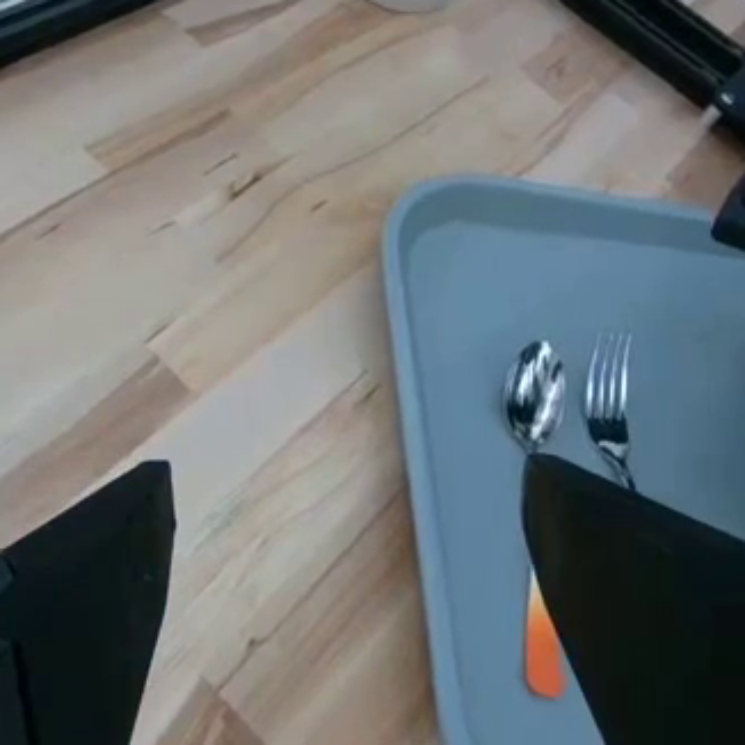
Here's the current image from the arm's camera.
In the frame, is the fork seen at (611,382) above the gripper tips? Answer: Yes.
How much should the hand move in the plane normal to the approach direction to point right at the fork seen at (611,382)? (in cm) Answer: The alignment correction needed for the fork seen at (611,382) in the gripper's own frame is 17.9 cm to the right and 9.9 cm down.
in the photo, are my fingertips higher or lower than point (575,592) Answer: In the photo, the fingertips appear higher than point (575,592).
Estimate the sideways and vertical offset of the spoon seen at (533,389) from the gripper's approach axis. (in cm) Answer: The alignment correction needed for the spoon seen at (533,389) in the gripper's own frame is 12.3 cm to the right and 9.0 cm down.
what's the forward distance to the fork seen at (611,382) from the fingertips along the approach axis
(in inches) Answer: Projected onto the approach axis, the distance from the fingertips to the fork seen at (611,382) comes to 11.7 in.
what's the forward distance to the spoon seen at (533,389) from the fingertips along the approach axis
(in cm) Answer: For the fingertips to be even with the spoon seen at (533,389), the arm must advance 26.4 cm.
